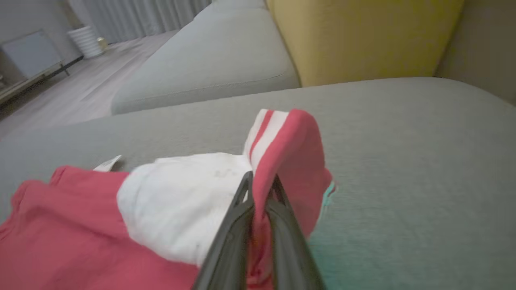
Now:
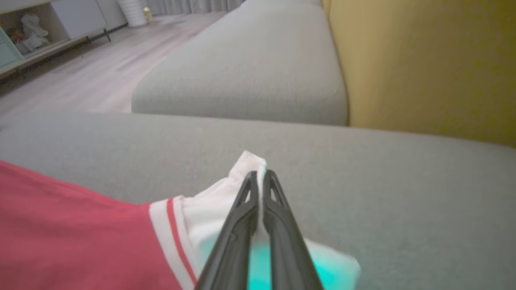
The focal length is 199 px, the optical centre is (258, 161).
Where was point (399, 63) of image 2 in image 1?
[322, 33]
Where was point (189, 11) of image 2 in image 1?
[144, 35]
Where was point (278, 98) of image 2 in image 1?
[240, 81]
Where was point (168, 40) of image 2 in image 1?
[128, 63]
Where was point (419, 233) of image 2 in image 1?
[343, 126]
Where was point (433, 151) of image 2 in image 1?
[355, 86]
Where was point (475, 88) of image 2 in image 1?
[381, 39]
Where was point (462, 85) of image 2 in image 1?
[371, 39]
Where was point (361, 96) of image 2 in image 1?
[305, 67]
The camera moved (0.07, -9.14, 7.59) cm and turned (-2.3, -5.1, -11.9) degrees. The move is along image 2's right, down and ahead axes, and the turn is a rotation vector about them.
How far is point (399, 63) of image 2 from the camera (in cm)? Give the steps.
In image 1: (322, 33)
Lens distortion: small
With the camera's turn undone = (322, 33) rotated by (2.3, 5.1, 11.9) degrees = (372, 35)
Disparity in y = 35 − 63 = -28 px
Pixels from centre = 35 − 161 = -126 px
Depth = (focal length × move down − pixels from centre × move ahead) / disparity = (199 × (-9.14) − (-126) × 7.59) / (-28) = (-1818.86 − (-956.34)) / (-28) = -862.52 / (-28) = 30.8 cm
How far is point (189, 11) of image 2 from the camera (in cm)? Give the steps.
In image 1: (144, 35)
Lens distortion: small
With the camera's turn undone = (144, 35) rotated by (2.3, 5.1, 11.9) degrees = (192, 10)
Disparity in x = 192 − 189 = 3 px, too small to triangulate
Estimated depth ≈ 317.5 cm
